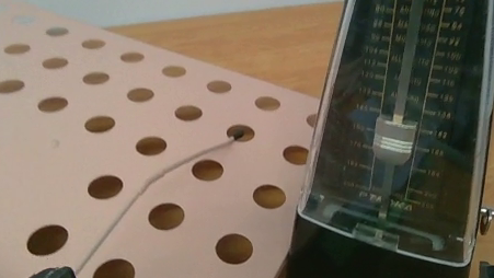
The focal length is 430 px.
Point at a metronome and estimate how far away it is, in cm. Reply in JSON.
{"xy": [390, 218], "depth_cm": 18.3}
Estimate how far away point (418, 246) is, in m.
0.184
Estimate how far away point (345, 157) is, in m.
0.178
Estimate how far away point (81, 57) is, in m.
0.360
